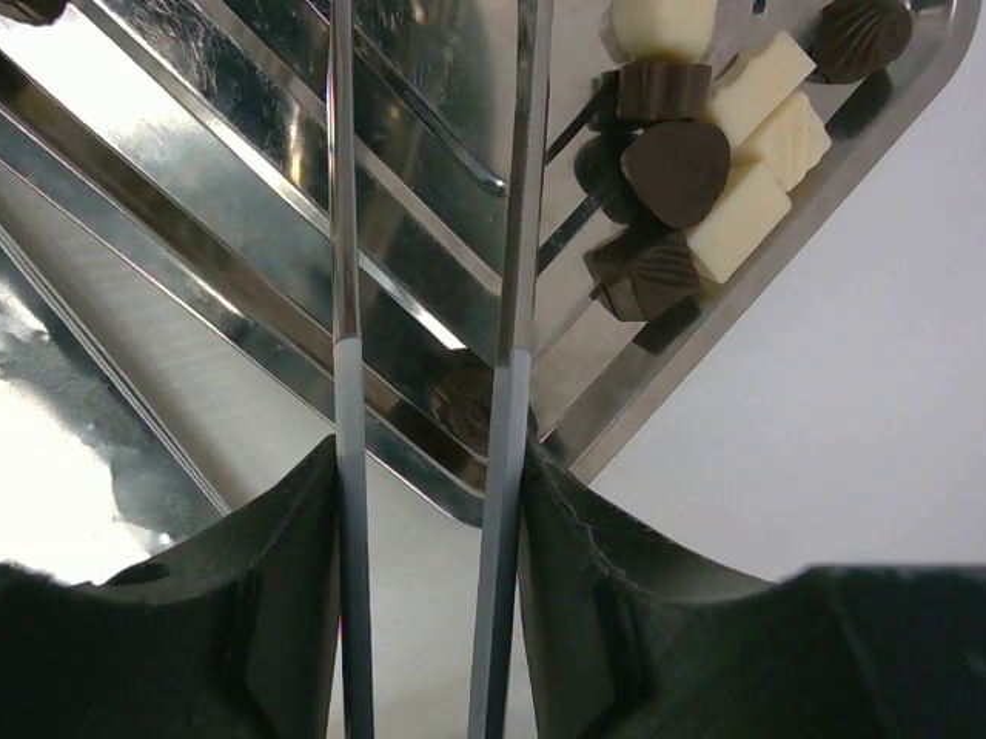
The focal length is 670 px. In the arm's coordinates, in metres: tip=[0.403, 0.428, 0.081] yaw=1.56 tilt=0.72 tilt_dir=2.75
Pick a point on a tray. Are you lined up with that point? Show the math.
Tray: at (188, 139)
Spot straight below the gripper: (371, 383)
Offset right in the picture ~ -0.048 m
Offset up in the picture ~ 0.071 m
Picture right, in the arm's axes = (cos(yaw), sin(yaw)) = (cos(1.56), sin(1.56)) = (0.011, 1.000)
Picture up, in the arm's axes = (-sin(yaw), cos(yaw)) = (-1.000, 0.011)
Move = offset right * picture right + offset up * picture up = -0.048 * (0.011, 1.000) + 0.071 * (-1.000, 0.011) = (-0.072, -0.047) m
Target = tip + move = (0.403, 0.428) + (-0.072, -0.047) = (0.331, 0.381) m
Distance to move = sqrt((-0.072)**2 + (-0.047)**2) = 0.086 m
Lined up (within 0.02 m)? 0.086 >= 0.02, so no
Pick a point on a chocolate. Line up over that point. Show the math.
Chocolate: at (865, 30)
Spot straight below the gripper: (371, 383)
Offset right in the picture ~ 0.165 m
Offset up in the picture ~ 0.110 m
Picture right, in the arm's axes = (cos(yaw), sin(yaw)) = (cos(1.56), sin(1.56)) = (0.011, 1.000)
Picture up, in the arm's axes = (-sin(yaw), cos(yaw)) = (-1.000, 0.011)
Move = offset right * picture right + offset up * picture up = 0.165 * (0.011, 1.000) + 0.110 * (-1.000, 0.011) = (-0.108, 0.166) m
Target = tip + move = (0.403, 0.428) + (-0.108, 0.166) = (0.295, 0.594) m
Distance to move = sqrt((-0.108)**2 + 0.166**2) = 0.198 m
Lined up to begin with (within 0.02 m)? 0.198 >= 0.02, so no
